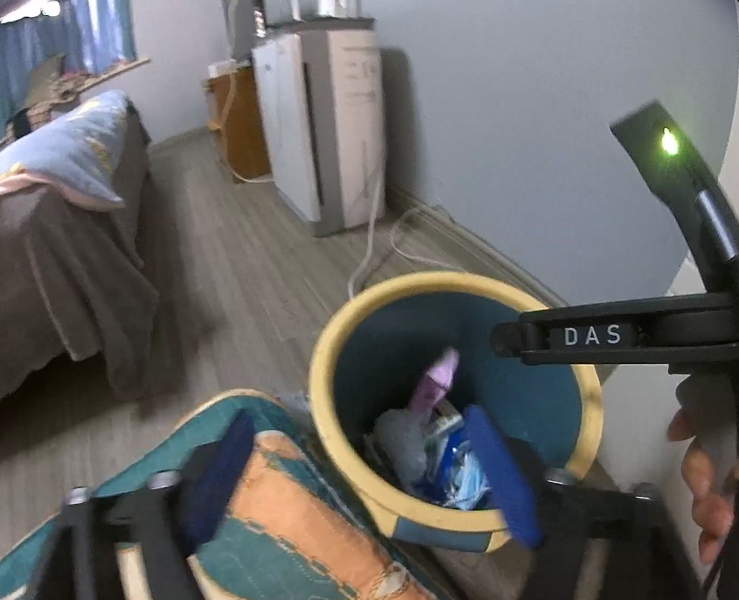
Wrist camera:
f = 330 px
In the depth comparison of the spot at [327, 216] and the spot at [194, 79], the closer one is the spot at [327, 216].
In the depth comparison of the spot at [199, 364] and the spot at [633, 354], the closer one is the spot at [633, 354].
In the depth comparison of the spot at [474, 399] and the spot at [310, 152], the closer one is the spot at [474, 399].
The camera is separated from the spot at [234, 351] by 62.8 centimetres.
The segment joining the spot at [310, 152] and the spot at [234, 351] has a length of 50.7 centimetres.
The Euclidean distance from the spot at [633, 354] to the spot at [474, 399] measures 38.7 centimetres.
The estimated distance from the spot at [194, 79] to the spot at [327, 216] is 244.6 centimetres.
